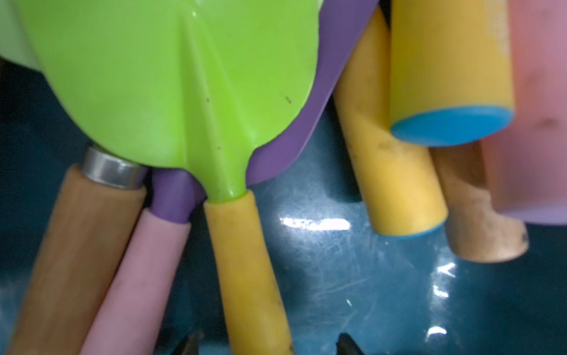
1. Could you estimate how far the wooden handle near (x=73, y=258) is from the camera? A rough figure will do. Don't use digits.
Seven centimetres.
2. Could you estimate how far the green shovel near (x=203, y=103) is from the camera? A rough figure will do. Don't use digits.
Seven centimetres.
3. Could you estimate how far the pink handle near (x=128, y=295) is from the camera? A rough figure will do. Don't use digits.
Eight centimetres.
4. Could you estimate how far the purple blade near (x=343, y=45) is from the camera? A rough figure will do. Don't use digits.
Eight centimetres.
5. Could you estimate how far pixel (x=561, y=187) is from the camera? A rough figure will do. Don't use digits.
Six centimetres.
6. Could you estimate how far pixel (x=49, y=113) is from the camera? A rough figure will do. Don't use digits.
Eight centimetres.
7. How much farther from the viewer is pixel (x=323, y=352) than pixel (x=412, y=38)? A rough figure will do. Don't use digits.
Six centimetres.
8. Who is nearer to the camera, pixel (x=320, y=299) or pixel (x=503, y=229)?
Pixel (x=503, y=229).
